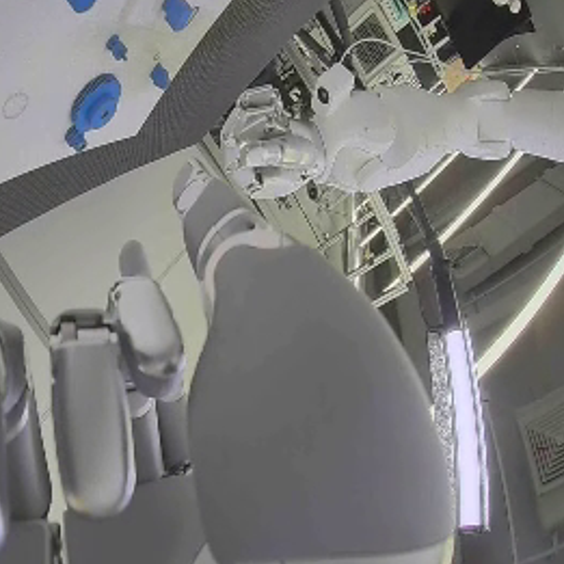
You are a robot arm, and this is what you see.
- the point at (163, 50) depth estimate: 28.6 cm
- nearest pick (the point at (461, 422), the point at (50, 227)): the point at (461, 422)
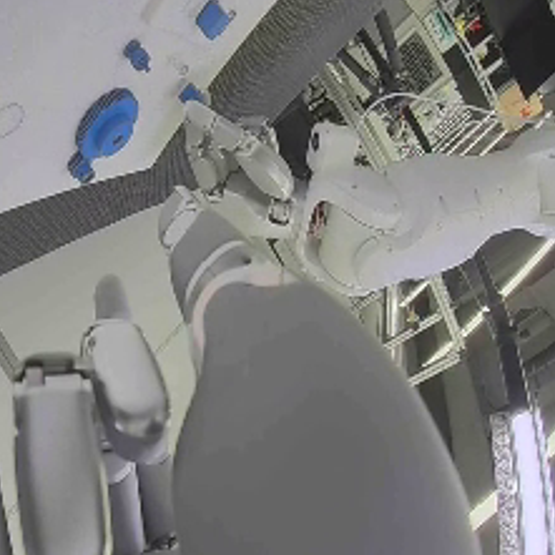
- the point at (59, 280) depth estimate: 103.6 cm
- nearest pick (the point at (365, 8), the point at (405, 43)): the point at (365, 8)
